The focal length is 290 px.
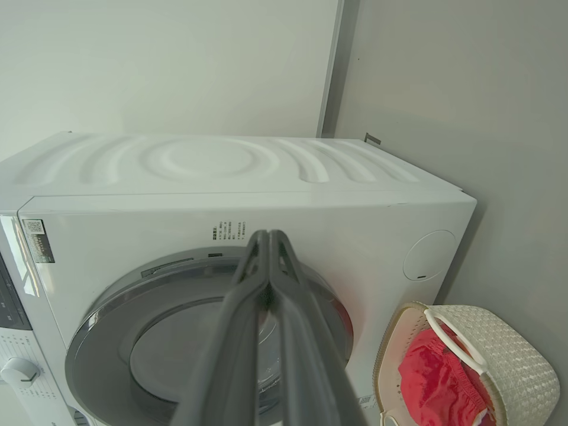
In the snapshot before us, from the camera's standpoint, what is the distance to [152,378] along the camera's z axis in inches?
19.90

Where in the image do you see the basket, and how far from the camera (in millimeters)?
(519,367), 385 millimeters

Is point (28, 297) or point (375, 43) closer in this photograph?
point (28, 297)

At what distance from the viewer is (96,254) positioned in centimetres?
38.5

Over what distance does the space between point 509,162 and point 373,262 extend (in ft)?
0.87

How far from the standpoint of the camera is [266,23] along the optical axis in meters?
0.87

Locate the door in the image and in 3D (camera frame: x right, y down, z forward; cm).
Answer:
(164,331), at (-19.8, 19.6, 44.9)

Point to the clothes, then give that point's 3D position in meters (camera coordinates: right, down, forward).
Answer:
(429,378), at (0.234, 0.266, 0.460)

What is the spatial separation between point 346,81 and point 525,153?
0.73 meters

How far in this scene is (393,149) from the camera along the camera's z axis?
0.79 metres

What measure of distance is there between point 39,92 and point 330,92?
884mm

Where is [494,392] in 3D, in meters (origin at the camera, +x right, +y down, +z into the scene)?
(0.268, 0.227, 0.363)

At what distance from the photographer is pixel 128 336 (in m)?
0.42

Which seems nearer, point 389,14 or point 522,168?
point 522,168

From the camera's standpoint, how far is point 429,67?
2.246ft

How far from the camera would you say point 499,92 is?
51.5cm

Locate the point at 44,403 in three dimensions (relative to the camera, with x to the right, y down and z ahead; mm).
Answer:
(-489, 388, 507)

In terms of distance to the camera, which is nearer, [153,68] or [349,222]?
[349,222]

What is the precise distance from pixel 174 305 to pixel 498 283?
20.35 inches

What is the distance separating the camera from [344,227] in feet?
1.46
